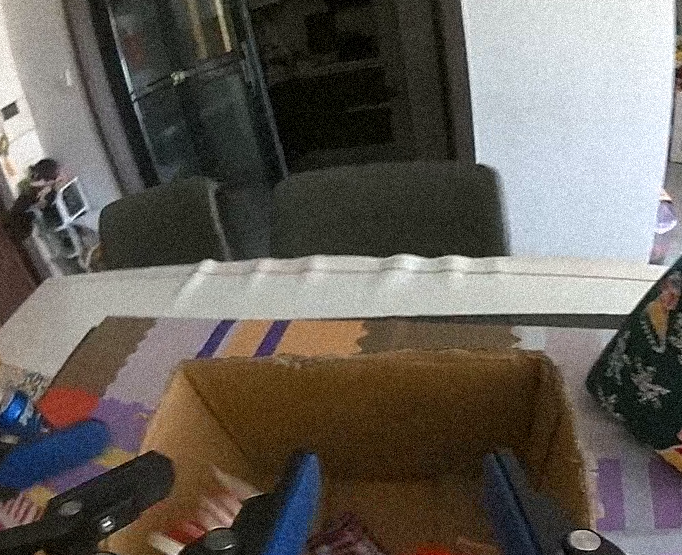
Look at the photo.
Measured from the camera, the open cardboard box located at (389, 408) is 24.5 centimetres away.
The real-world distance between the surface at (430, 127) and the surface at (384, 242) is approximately 93.2 centimetres.
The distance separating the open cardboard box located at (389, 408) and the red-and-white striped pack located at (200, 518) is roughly 15.0 centimetres.
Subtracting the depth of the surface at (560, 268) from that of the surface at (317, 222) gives 15.2 centimetres.
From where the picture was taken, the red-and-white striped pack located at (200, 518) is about 24.1 centimetres away.
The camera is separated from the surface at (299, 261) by 64.4 centimetres.
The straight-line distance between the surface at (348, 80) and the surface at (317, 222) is 280.1 centimetres.
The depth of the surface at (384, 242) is 61.9 centimetres.
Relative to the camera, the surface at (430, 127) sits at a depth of 138.7 centimetres.
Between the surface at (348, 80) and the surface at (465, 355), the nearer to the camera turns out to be the surface at (465, 355).
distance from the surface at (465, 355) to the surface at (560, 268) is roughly 36.4 centimetres
